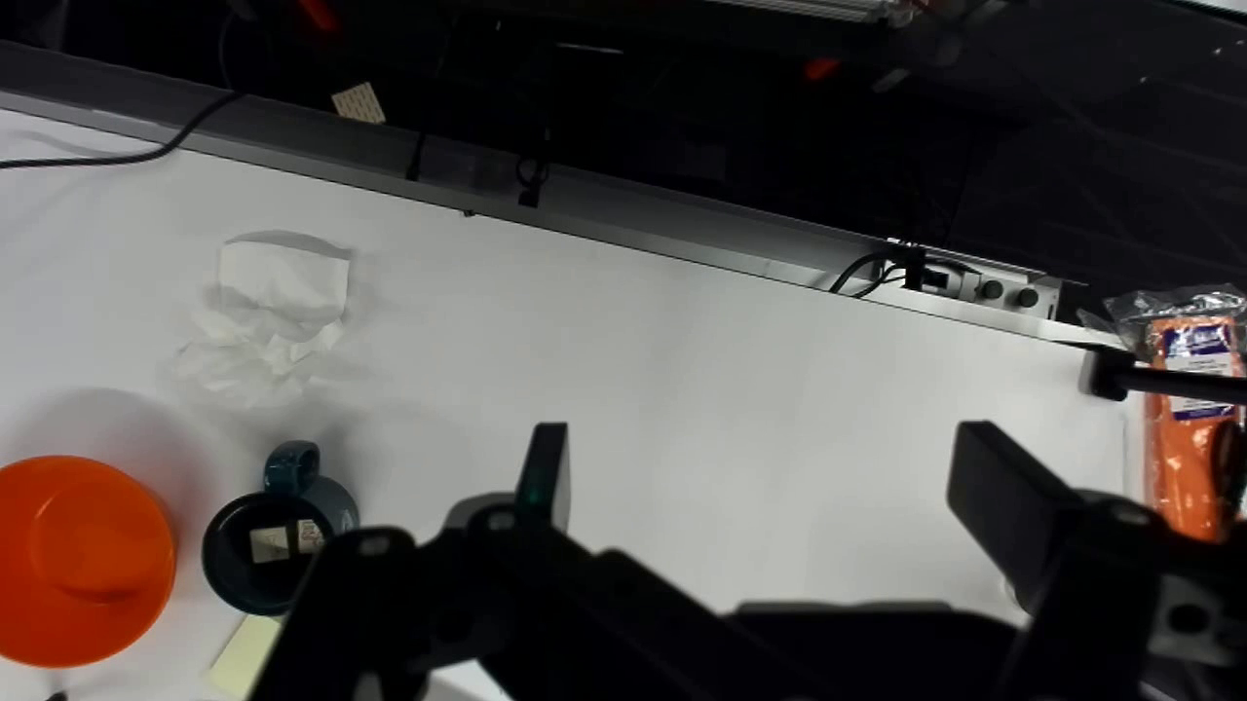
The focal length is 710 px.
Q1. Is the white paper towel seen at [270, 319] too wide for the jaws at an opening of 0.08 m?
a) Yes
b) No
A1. a

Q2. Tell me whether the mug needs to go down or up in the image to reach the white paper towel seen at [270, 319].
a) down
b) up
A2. b

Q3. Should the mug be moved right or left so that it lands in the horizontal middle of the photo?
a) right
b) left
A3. a

